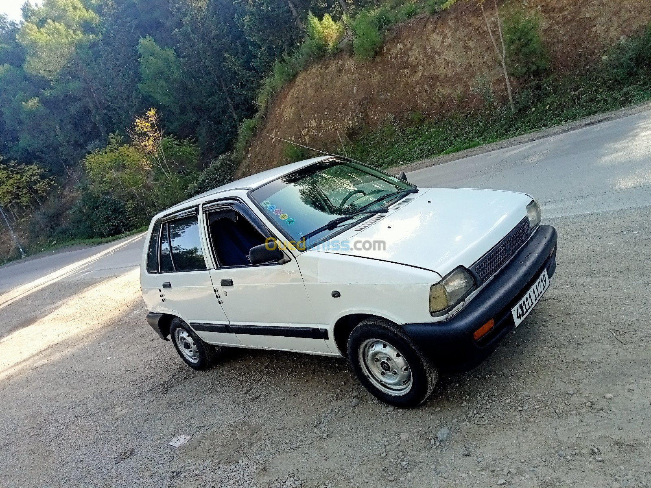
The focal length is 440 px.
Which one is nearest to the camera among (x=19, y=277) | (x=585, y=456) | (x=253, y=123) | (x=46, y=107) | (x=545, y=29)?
(x=585, y=456)

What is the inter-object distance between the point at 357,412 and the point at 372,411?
12 centimetres

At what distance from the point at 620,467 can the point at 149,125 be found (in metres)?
34.0

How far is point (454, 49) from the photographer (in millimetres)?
20016

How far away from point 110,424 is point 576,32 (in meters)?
18.9

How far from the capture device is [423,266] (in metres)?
2.80

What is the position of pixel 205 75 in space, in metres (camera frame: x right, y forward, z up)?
(-10.39, 38.16, 14.58)

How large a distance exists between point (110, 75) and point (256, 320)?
172 feet

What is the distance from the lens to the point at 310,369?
4270mm

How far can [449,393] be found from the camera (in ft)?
10.6

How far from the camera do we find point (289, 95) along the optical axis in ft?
94.8

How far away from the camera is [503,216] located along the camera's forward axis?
3.37 m

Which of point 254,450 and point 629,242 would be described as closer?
point 254,450

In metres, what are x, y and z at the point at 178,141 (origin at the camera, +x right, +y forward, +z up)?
(-13.27, 39.72, 9.25)

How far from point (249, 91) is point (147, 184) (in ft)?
37.1

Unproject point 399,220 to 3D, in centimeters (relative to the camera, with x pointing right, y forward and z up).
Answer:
(58, 349, 19)

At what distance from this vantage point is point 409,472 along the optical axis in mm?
2643

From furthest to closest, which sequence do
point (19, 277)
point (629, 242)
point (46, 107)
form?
point (46, 107) → point (19, 277) → point (629, 242)

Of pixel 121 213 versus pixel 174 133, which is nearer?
pixel 121 213

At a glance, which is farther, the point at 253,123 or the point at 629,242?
the point at 253,123

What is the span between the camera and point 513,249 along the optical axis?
10.9 feet

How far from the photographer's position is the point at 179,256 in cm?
457

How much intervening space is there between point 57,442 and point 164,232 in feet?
7.84
